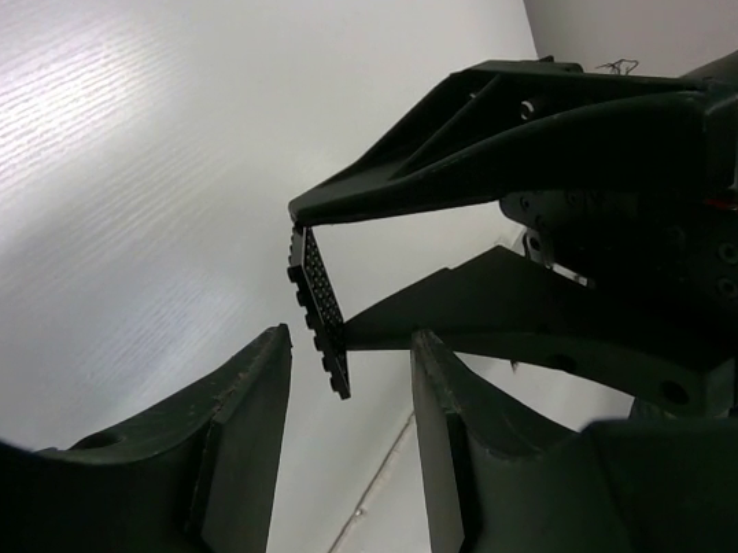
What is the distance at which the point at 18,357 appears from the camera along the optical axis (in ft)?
0.898

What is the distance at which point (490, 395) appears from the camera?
9.4cm

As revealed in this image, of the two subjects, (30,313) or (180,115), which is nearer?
(30,313)

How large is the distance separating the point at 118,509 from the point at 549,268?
7.02 inches

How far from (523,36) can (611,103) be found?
67.9 cm

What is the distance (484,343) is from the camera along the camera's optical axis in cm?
17.7

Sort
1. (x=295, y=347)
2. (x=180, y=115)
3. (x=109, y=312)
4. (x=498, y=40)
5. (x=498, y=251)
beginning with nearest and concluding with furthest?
(x=498, y=251) → (x=109, y=312) → (x=180, y=115) → (x=295, y=347) → (x=498, y=40)

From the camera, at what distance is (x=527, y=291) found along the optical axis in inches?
7.22

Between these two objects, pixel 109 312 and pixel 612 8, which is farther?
pixel 612 8

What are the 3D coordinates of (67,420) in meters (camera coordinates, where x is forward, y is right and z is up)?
(0.292, -0.164, -0.079)

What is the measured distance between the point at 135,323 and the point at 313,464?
7.60 inches

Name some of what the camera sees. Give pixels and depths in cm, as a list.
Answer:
- black studded lego plate (327, 321): 17.6 cm
- white table (135, 150): 31.7 cm

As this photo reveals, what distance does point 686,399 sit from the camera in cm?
14.7

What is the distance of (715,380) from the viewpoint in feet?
0.458

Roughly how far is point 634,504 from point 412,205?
130 mm

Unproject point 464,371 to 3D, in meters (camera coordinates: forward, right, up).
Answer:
(0.108, 0.019, -0.019)

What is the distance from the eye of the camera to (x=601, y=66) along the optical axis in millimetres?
792

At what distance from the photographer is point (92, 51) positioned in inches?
11.70
